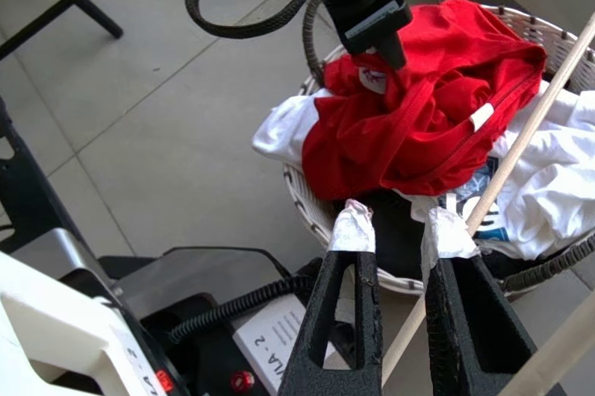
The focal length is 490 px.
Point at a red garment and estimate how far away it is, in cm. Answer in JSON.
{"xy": [393, 139], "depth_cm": 44.7}
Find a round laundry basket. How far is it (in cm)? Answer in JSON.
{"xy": [592, 77], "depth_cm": 51.8}
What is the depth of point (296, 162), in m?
0.565
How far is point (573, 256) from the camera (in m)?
0.387
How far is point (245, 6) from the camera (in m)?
1.064
